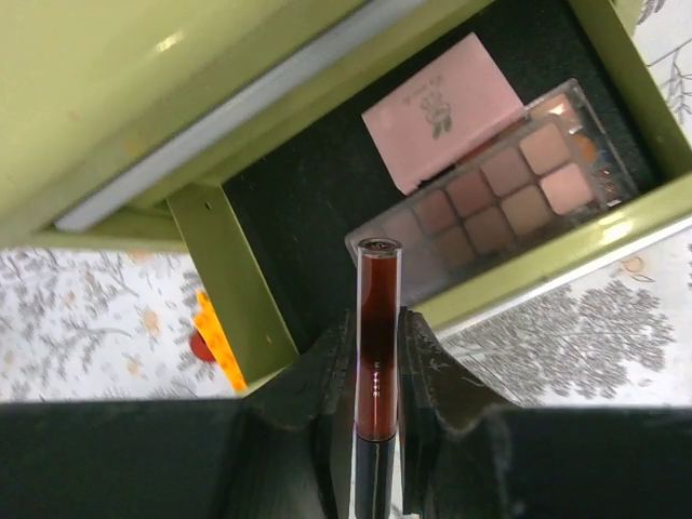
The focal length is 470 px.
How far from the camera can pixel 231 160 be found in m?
0.286

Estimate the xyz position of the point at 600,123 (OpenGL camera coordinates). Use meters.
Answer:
(0.125, 0.067, -0.218)

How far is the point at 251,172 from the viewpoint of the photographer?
0.995 feet

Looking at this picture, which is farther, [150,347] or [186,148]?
[150,347]

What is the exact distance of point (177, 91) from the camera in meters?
0.142

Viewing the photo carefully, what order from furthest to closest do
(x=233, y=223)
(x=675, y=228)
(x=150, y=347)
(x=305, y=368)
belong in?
1. (x=150, y=347)
2. (x=233, y=223)
3. (x=675, y=228)
4. (x=305, y=368)

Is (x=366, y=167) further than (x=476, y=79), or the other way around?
(x=366, y=167)

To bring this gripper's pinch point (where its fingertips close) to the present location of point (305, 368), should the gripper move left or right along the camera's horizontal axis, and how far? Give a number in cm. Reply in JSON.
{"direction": "left", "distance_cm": 2.0}

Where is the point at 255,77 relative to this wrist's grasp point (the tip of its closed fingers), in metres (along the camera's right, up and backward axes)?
(-0.041, 0.079, -0.005)

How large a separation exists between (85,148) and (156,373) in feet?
0.845

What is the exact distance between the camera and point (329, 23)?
14.0 cm

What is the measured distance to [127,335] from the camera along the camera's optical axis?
38.2cm

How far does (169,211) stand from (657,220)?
239 millimetres

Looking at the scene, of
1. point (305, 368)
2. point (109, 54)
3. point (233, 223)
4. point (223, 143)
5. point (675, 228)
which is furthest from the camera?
point (233, 223)

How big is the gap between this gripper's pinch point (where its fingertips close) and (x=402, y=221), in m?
0.110

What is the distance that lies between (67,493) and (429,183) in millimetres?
231

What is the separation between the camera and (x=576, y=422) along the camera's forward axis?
31 millimetres

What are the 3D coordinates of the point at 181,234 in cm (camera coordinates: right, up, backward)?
(-8.8, 1.4, -26.0)

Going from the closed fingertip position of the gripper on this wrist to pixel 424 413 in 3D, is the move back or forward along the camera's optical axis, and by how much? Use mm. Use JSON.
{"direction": "back", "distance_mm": 81}

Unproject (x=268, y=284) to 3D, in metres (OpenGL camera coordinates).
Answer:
(-0.048, -0.016, -0.303)

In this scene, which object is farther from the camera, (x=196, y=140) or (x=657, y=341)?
(x=657, y=341)

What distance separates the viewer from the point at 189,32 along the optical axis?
127 millimetres

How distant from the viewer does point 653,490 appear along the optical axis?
28 mm

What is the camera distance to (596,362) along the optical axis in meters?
0.233

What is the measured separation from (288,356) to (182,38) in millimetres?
198

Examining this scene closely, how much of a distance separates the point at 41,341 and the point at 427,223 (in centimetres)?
37.0

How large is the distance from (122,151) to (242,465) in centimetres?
15.6
